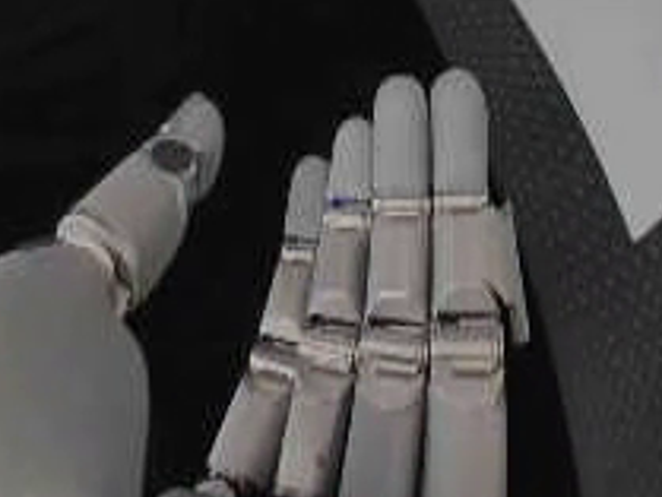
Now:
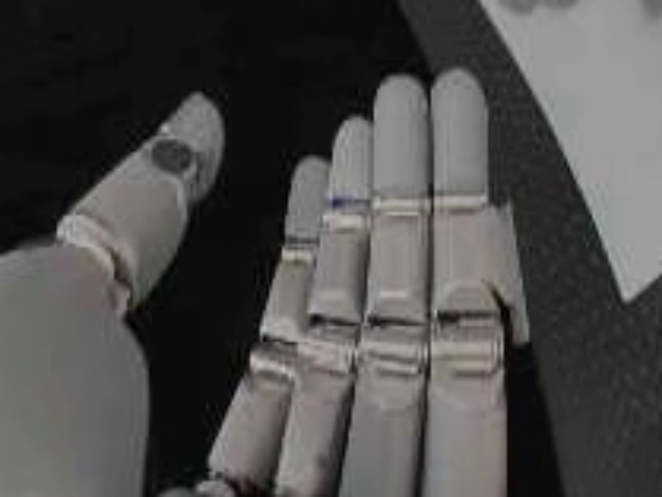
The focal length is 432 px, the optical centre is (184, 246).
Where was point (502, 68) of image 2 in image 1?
[499, 10]
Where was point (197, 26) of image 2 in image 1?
out of view
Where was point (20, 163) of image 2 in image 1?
[14, 138]
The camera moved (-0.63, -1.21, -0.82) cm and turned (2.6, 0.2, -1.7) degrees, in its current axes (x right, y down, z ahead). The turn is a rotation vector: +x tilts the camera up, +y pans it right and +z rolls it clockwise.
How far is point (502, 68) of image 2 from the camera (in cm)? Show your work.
In image 1: (499, 10)
Lens distortion: too large to triangulate
Depth: about 24.3 cm
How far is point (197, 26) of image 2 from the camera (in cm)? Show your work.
In image 1: out of view, so can't triangulate
Depth: about 87.4 cm
